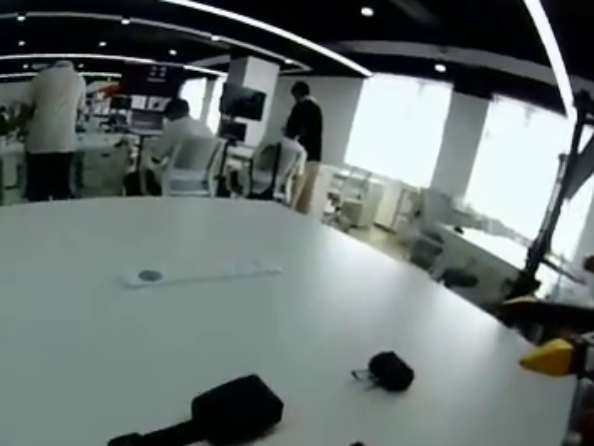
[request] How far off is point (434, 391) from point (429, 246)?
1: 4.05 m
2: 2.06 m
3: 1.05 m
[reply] 2
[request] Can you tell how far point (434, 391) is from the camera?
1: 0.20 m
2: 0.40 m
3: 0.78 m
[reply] 2
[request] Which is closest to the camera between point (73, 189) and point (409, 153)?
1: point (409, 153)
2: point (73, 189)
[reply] 2
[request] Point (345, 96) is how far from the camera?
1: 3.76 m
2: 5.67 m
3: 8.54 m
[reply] 2
